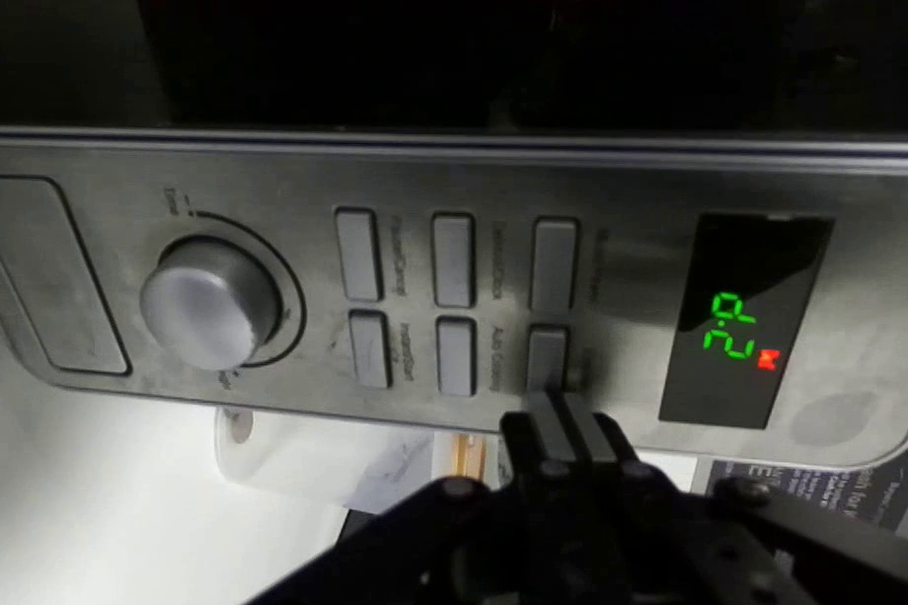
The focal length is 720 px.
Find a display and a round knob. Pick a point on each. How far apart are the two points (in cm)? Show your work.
Display: pixel (756, 253), depth ≈ 13.9 cm
Round knob: pixel (208, 294), depth ≈ 16.2 cm
Difference in the image plane ≈ 11.3 cm
Depth difference = 16.2 − 13.9 = 2.3 cm
Distance = √(difference in the image plane² + depth difference²) = √(11.3² + 2.3²) = 11.5 cm
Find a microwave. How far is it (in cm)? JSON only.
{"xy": [361, 208], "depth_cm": 15.0}
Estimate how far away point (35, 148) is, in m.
0.158
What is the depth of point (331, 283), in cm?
16.4
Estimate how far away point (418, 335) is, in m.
0.168
